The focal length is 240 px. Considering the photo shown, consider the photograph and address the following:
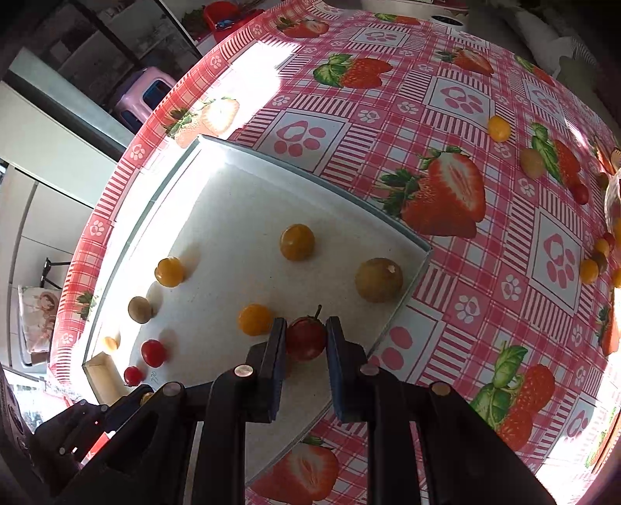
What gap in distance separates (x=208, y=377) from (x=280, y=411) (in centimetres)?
6.0

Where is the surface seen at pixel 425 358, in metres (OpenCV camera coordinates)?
(0.075, 0.058, 0.127)

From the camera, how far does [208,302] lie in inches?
6.67

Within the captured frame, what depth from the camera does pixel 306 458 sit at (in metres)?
0.128

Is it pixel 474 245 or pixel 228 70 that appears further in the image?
pixel 228 70

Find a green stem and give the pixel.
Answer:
(318,310)

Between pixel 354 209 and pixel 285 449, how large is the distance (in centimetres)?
14.5

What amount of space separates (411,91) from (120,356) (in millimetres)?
405

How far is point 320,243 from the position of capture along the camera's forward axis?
0.157m

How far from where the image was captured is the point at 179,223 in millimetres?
197

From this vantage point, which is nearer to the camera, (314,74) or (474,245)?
(474,245)

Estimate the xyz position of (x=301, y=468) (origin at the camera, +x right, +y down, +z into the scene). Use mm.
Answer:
(-2, 148, 127)

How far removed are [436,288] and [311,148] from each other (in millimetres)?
143

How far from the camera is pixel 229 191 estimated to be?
0.189 m

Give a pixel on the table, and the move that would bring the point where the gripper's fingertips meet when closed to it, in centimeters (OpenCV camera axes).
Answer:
(446,117), offset (12.8, -17.1, 2.7)

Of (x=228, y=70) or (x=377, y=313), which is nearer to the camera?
(x=377, y=313)

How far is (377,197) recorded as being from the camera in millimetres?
158

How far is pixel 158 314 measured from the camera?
0.593ft

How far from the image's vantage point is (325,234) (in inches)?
6.20
